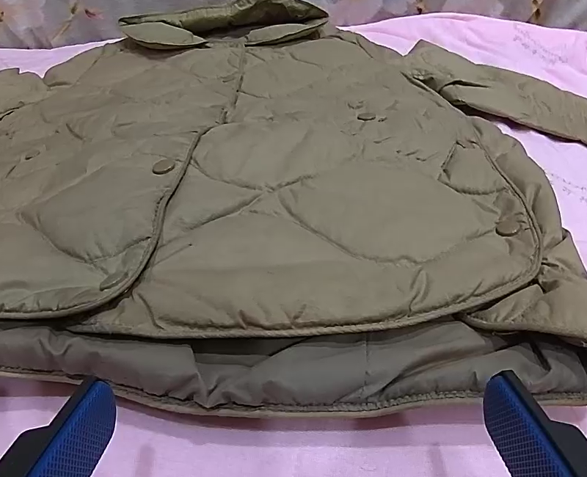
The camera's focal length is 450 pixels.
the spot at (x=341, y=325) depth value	6 inches
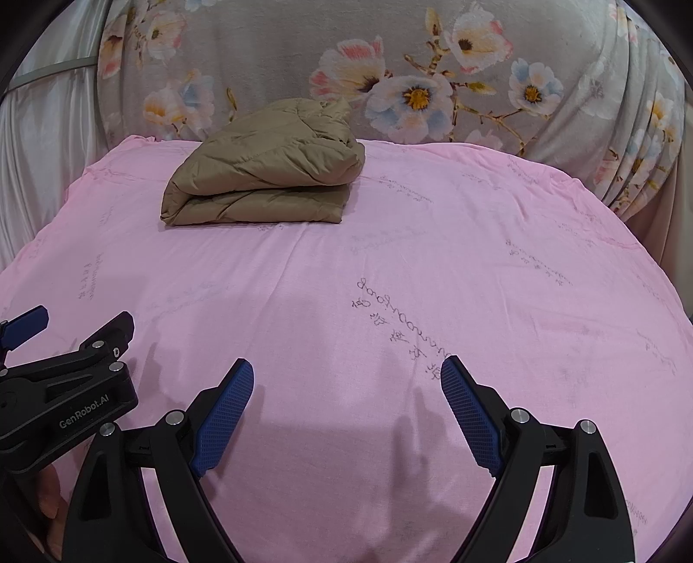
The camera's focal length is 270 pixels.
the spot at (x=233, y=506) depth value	4 inches
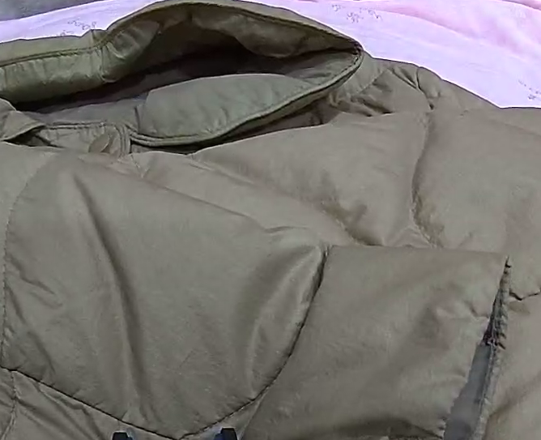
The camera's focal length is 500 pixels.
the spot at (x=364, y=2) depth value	18 inches
